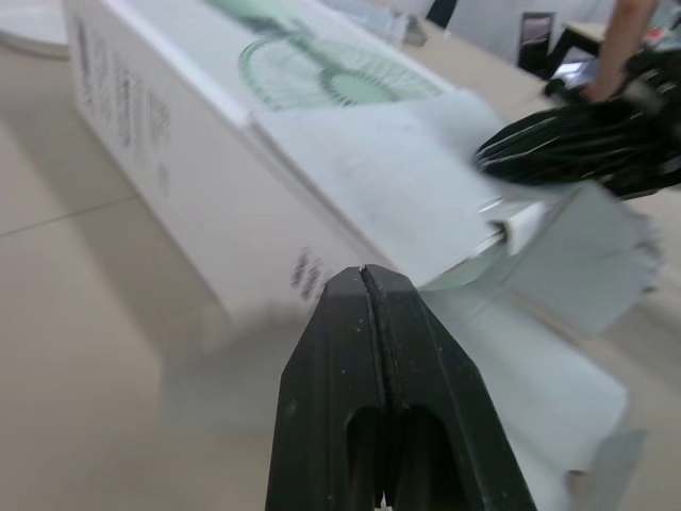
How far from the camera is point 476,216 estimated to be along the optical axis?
15.1 centimetres

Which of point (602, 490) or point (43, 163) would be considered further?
point (43, 163)

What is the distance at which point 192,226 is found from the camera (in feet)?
0.623

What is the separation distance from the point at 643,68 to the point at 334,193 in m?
0.148

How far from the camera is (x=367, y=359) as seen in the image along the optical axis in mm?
63

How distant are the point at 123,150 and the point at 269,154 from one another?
0.408ft

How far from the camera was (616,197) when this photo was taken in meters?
0.200

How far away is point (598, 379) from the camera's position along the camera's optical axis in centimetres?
21.5

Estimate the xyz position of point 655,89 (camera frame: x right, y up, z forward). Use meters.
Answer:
(0.129, 0.067, 0.169)

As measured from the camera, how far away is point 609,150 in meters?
0.172

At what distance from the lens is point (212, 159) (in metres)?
0.161

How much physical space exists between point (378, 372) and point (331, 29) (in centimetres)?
23.7

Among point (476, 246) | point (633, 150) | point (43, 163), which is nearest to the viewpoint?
point (476, 246)

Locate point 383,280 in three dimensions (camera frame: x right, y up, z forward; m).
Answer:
(0.008, -0.005, 0.082)

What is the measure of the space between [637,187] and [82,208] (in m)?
0.263

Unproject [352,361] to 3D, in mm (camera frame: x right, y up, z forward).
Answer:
(2, -16, 63)

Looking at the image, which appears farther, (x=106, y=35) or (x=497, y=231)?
(x=106, y=35)

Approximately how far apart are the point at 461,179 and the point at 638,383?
6.29 inches

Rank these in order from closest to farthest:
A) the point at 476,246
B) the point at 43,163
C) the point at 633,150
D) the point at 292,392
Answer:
1. the point at 292,392
2. the point at 476,246
3. the point at 633,150
4. the point at 43,163

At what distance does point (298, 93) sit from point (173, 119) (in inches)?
2.09

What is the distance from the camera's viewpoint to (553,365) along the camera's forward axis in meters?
0.213

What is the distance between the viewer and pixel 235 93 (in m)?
0.157

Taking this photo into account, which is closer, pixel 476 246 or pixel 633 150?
pixel 476 246
